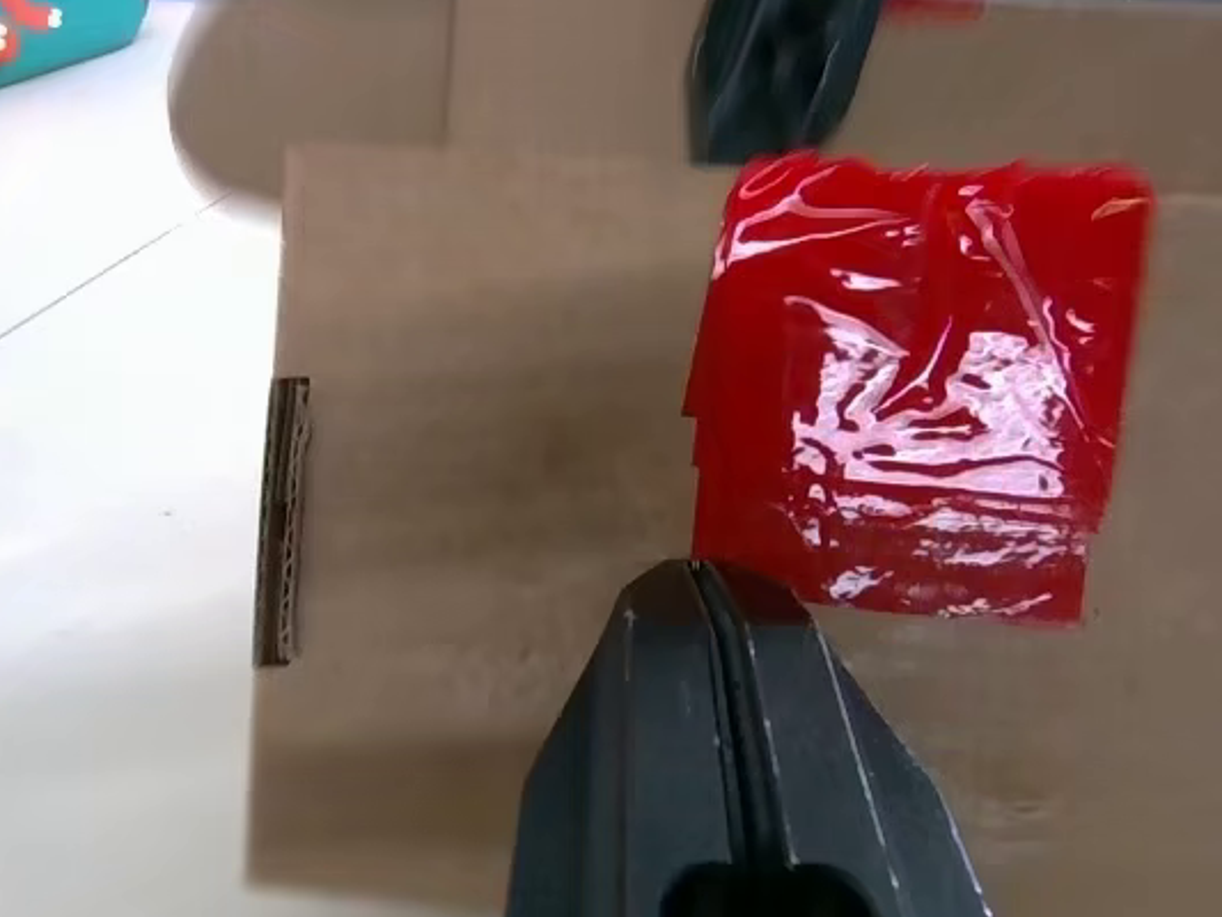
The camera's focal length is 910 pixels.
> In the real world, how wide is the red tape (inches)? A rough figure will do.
2
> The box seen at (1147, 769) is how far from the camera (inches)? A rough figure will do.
4
